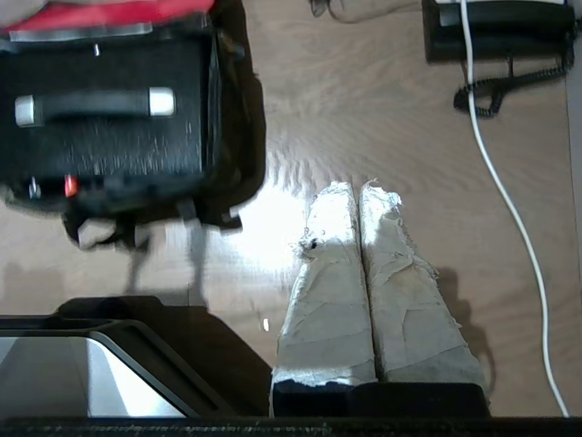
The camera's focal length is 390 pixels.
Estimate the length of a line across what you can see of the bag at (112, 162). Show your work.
True size ~ 30.8 cm
Opposite edges: (102, 26), (119, 243)
Size in pixels = sqrt((119 - 102)**2 + (243 - 26)**2) = 218 px
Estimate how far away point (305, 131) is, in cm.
62.4
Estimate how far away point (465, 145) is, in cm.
61.1
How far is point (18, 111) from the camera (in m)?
0.480
